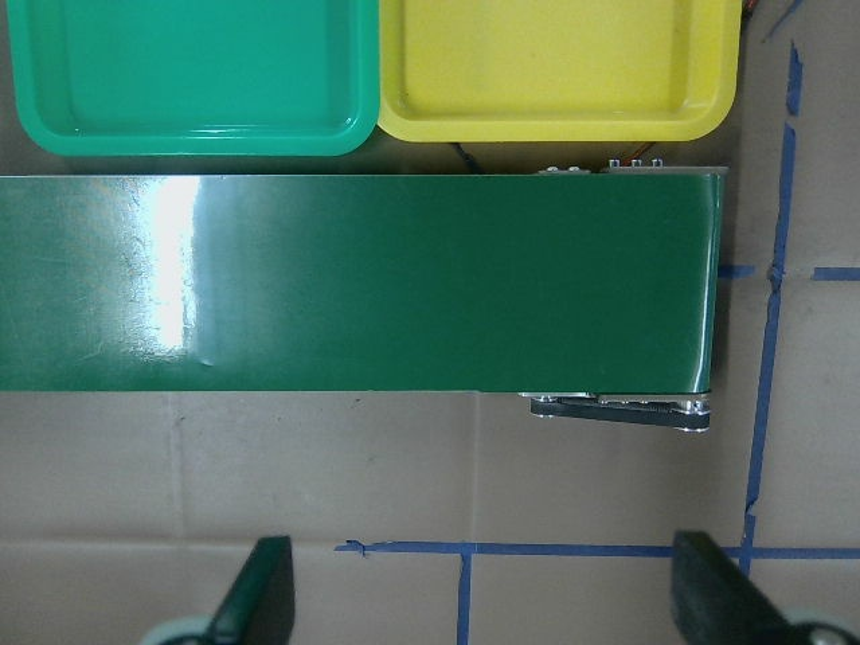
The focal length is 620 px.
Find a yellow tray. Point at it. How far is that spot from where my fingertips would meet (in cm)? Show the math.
Where the fingertips would meet: at (479, 551), depth ~ 16.0 cm
Yellow tray: at (476, 70), depth ~ 46.3 cm
Forward = object depth - fingertip depth = 46.3 - 16.0 = 30.3 cm
Right of the fingertips ~ 1.8 cm
Down from the fingertips ~ -24.5 cm
Total distance = sqrt(forward**2 + right**2 + down**2) = sqrt(30.3**2 + 1.8**2 + (-24.5)**2) = 39.0 cm
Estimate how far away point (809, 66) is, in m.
0.462
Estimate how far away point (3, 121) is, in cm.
47.4
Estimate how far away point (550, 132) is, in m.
0.447
